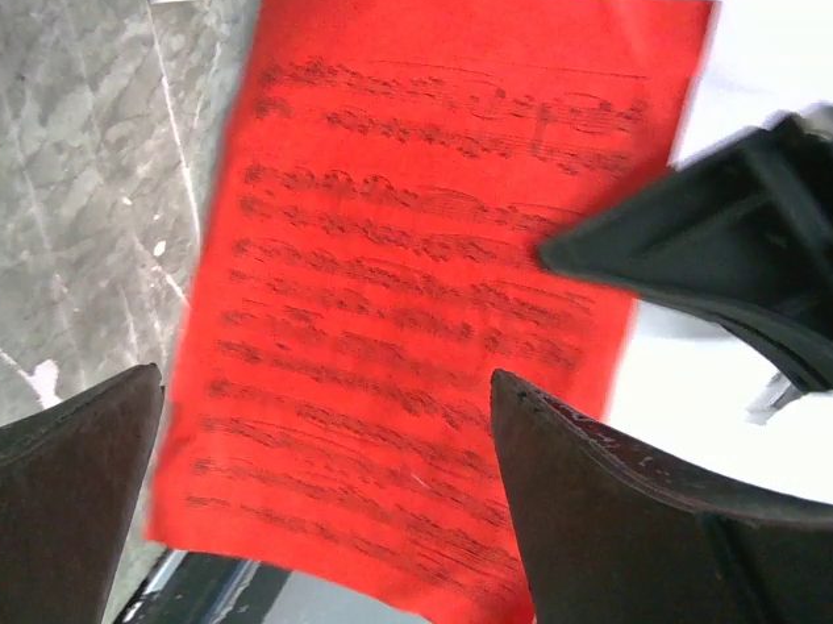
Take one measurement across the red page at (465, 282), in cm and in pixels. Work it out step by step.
True size ≈ 20.0 cm
Opposite edges: (213, 214), (623, 326)
Size in the image = √((623 - 213)² + (326 - 214)²) = 425 px
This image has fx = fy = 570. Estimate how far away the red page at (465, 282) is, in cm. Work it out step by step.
Depth = focal length · true size / size in the image = 570 · 20.0 / 425 = 26.8 cm
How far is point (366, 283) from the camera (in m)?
0.266
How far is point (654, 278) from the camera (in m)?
0.221
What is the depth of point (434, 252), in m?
0.254
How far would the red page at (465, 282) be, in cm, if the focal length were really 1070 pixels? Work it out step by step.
Depth = focal length · true size / size in the image = 1070 · 20.0 / 425 = 50.4 cm
